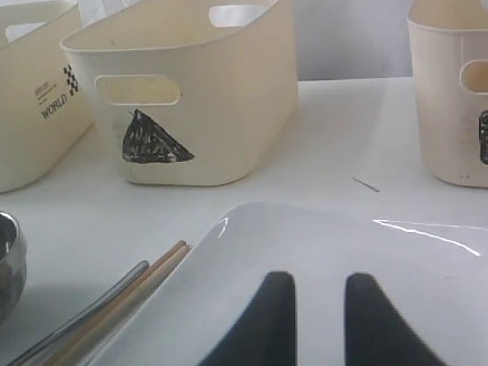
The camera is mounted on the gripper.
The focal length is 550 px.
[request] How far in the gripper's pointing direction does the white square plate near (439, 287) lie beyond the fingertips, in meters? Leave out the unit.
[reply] 0.237
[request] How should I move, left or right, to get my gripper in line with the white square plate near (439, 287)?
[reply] right
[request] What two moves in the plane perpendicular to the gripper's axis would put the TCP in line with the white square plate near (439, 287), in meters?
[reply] right by 0.090, then down by 0.147
